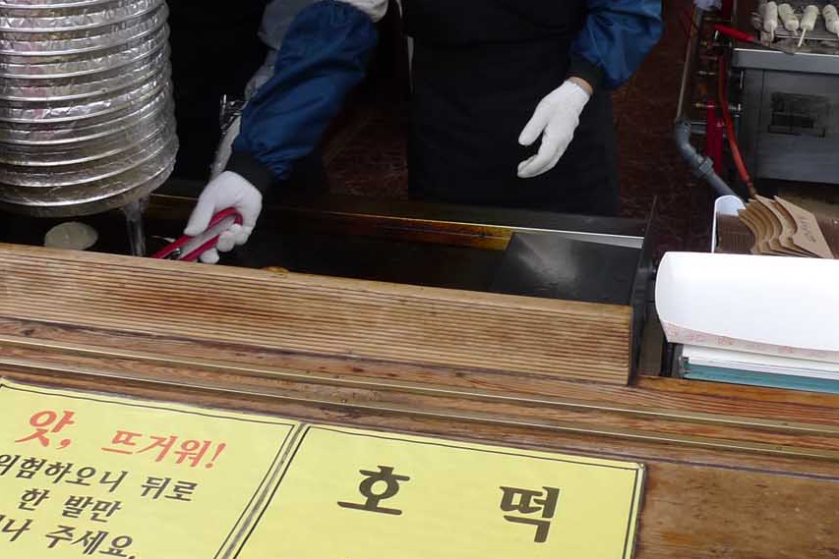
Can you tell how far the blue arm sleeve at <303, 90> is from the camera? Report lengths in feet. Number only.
6.0
